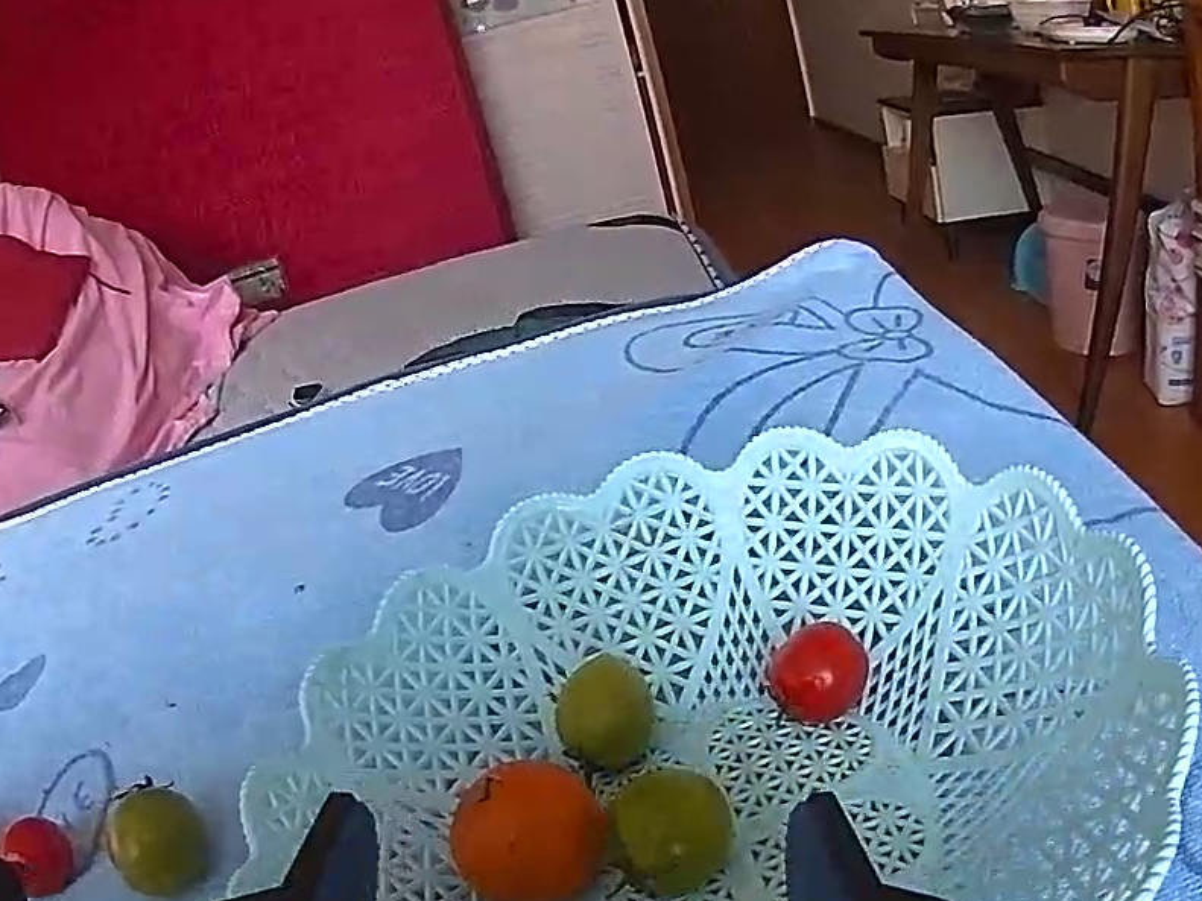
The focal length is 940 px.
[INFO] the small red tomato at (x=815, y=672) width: 27 millimeters.
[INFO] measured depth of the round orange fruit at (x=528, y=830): 216 millimeters.
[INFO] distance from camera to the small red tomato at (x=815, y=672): 240 millimeters.
